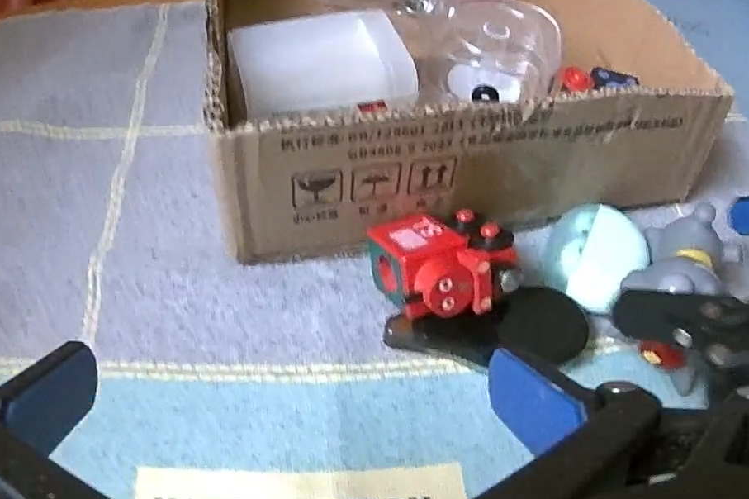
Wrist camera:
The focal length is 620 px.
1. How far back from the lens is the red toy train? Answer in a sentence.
The depth is 227 millimeters.
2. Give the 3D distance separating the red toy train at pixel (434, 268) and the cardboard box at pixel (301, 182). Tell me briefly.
~62 millimeters
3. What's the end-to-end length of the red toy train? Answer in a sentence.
I make the red toy train about 60 millimeters.
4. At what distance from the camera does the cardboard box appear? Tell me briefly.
About 242 millimeters.
